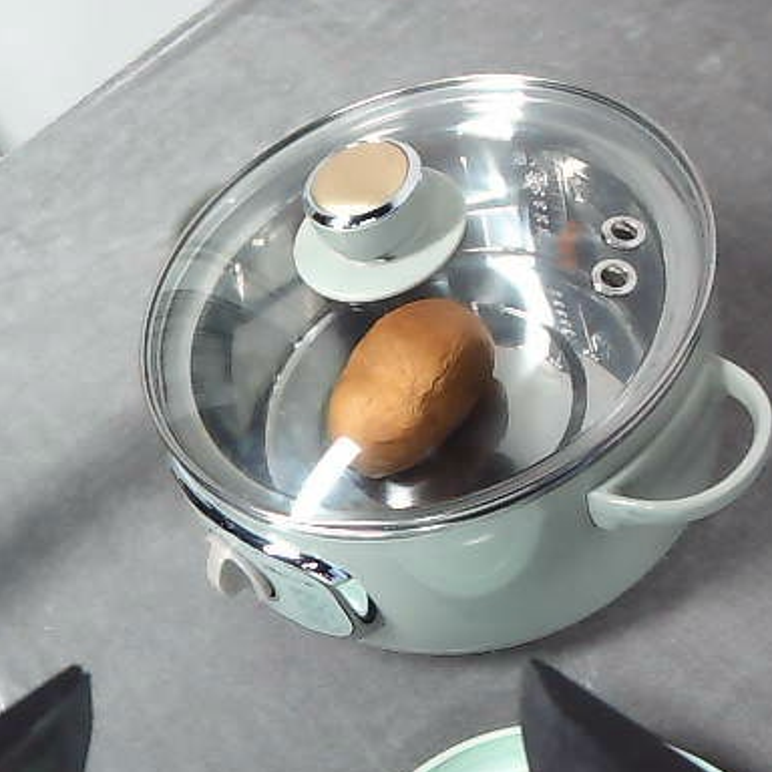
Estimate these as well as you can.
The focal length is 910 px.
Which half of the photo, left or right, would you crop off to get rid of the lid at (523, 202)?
right
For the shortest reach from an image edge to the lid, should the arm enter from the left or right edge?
right
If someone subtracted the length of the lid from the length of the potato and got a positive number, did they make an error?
yes
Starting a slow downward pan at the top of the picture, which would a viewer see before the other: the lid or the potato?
the lid
